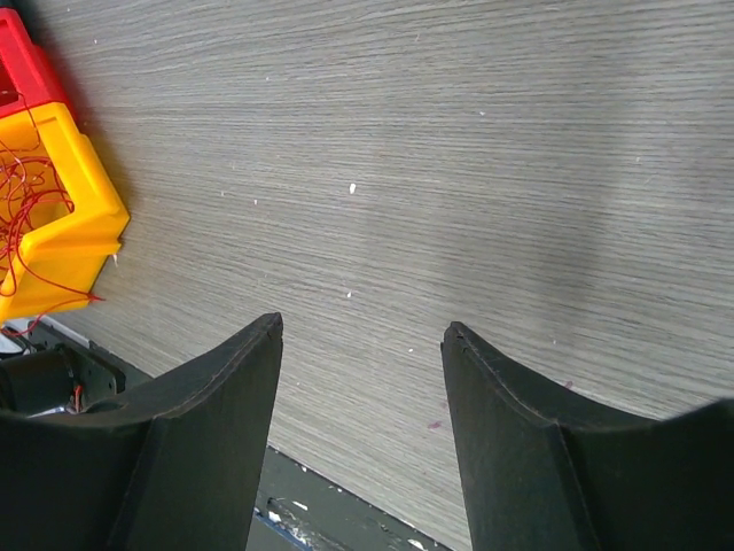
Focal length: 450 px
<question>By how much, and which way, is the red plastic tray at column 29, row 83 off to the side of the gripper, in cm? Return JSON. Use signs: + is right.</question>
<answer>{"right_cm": -29.0}</answer>
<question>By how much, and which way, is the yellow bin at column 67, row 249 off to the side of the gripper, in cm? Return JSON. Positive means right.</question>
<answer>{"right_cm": -24.3}</answer>
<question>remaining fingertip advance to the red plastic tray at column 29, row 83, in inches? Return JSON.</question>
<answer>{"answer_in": 11.3}</answer>
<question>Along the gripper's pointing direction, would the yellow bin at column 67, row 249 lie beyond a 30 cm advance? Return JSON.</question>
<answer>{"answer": false}</answer>
